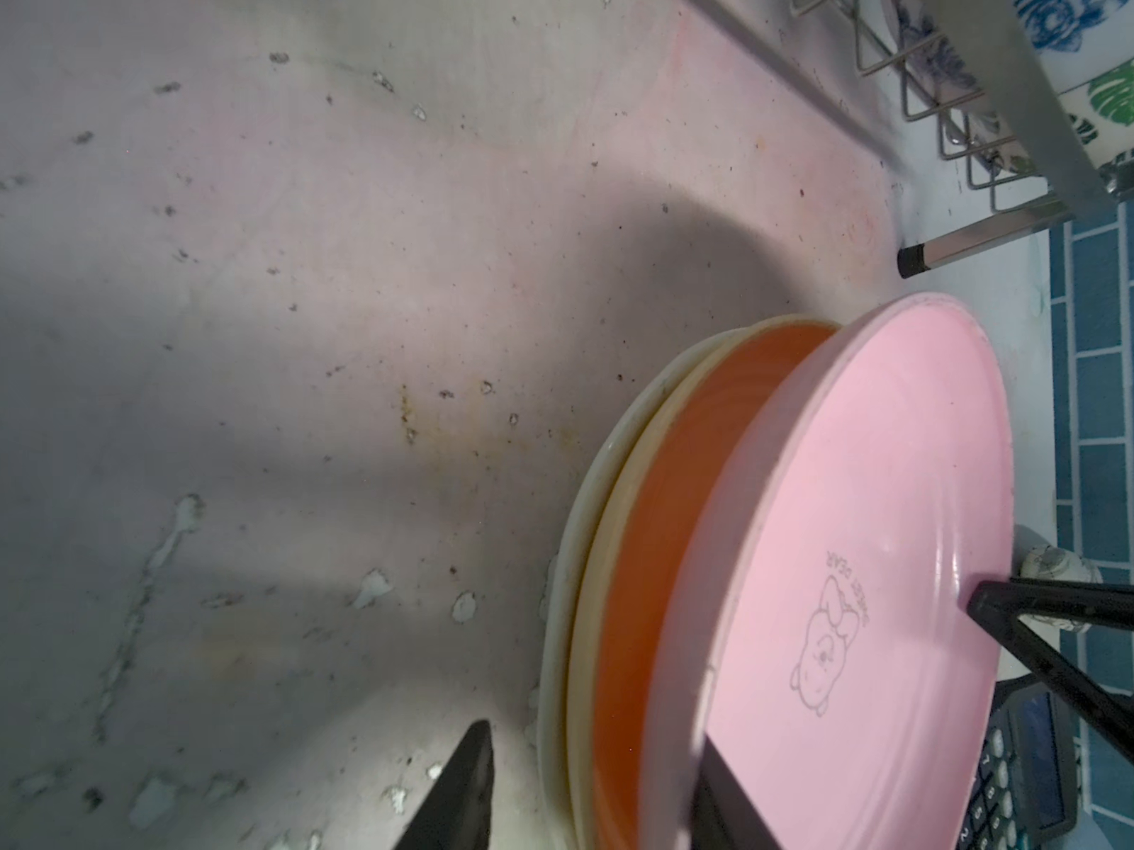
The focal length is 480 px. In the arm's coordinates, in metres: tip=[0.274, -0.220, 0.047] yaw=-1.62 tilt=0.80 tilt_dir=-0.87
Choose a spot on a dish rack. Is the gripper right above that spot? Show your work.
Dish rack: pixel (982, 27)
Going straight down, the gripper lands at: (575, 741)
Gap right in the image ≈ 0.092 m
Gap up in the image ≈ 0.153 m
Image right, in the arm's axes = (cos(yaw), sin(yaw)) = (cos(-1.62), sin(-1.62)) = (-0.049, -0.999)
Image up, in the arm's axes = (-sin(yaw), cos(yaw)) = (0.999, -0.049)
Move = gap right × image right + gap up × image up = 0.092 × (-0.049, -0.999) + 0.153 × (0.999, -0.049) = (0.148, -0.099) m
Target = tip + move = (0.274, -0.220) + (0.148, -0.099) = (0.422, -0.319) m
Length of the move = √(0.148² + (-0.099)²) = 0.178 m
Lined up (within 0.02 m)? 0.178 ≥ 0.02, so no
